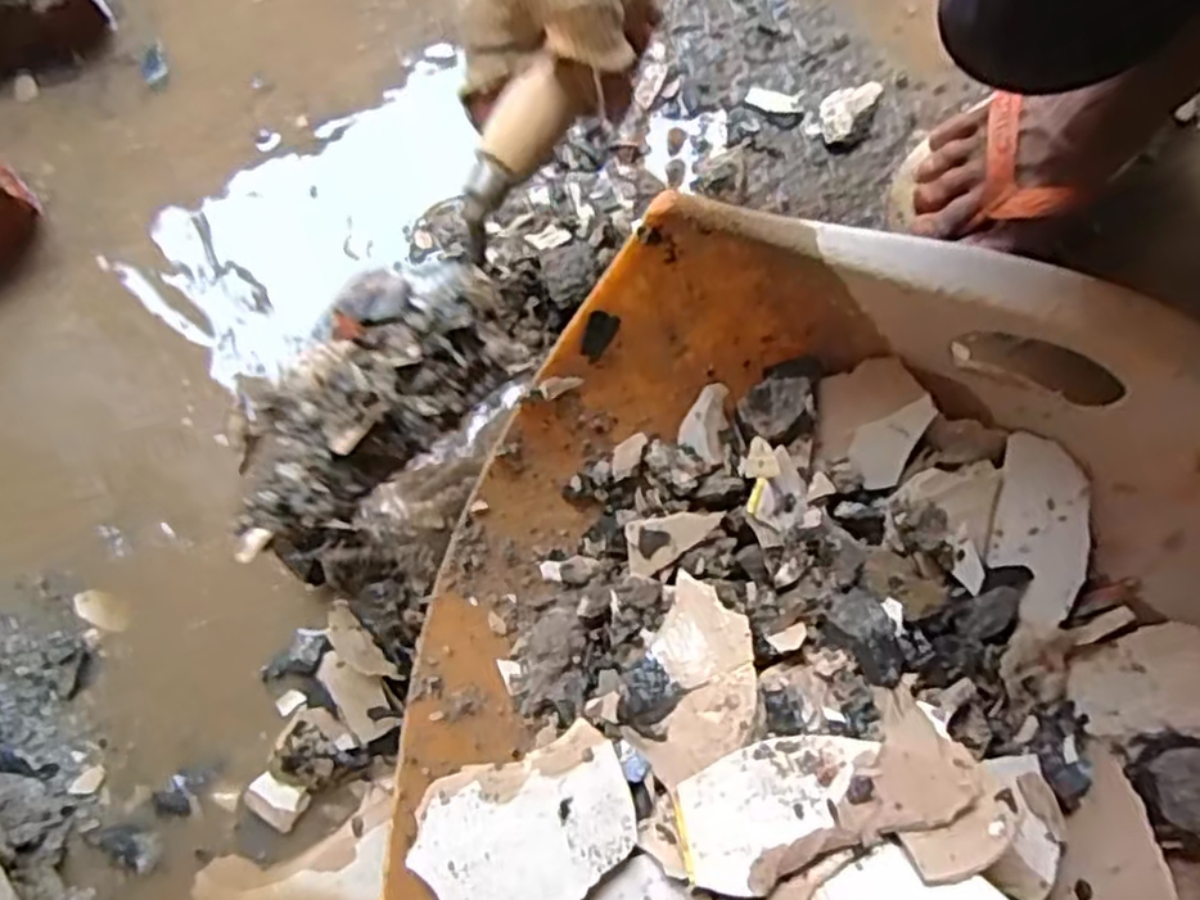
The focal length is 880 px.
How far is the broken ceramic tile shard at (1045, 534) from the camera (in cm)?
43.9
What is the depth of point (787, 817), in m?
0.361
